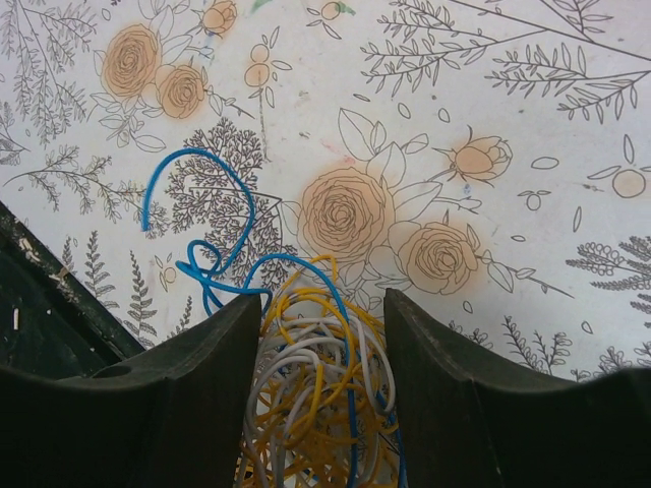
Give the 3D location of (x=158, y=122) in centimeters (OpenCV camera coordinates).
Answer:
(-8.4, -6.3, 20.0)

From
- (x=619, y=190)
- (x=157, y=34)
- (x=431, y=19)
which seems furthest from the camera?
(x=157, y=34)

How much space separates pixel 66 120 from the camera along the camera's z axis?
0.224 meters

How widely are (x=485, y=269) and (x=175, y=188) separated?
0.145m

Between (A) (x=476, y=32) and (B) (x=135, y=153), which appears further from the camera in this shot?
(B) (x=135, y=153)

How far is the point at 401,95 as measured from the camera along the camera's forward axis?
157mm

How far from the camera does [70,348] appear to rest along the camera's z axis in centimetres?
21.8

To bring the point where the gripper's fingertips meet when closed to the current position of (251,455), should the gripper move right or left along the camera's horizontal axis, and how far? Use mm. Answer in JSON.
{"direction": "left", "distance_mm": 21}

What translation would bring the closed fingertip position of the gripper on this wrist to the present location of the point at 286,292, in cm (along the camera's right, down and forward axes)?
(-1.5, -0.1, 1.8)

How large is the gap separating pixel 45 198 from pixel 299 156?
16.0 cm

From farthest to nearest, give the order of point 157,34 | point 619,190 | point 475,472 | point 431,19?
point 157,34
point 431,19
point 619,190
point 475,472

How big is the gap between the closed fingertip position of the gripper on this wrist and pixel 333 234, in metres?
0.029

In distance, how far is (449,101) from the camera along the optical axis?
150 millimetres

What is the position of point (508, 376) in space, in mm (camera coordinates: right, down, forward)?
(33, 23, 71)

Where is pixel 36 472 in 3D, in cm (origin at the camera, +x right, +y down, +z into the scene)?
(-2.9, 2.2, 3.9)

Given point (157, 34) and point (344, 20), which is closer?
point (344, 20)

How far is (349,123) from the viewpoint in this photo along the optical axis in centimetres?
16.4

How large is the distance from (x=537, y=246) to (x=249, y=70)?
0.467 feet

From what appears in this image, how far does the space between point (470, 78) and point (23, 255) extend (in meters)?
0.263

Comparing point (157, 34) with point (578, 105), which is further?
point (157, 34)

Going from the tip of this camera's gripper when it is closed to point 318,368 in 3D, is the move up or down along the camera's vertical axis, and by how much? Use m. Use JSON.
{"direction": "down", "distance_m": 0.021}

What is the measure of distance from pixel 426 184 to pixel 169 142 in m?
0.127

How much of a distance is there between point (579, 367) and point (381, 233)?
0.081 metres

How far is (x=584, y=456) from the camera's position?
3.9 centimetres

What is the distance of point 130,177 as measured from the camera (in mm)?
204

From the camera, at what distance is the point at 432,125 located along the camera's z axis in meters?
0.152

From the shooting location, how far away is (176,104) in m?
0.196
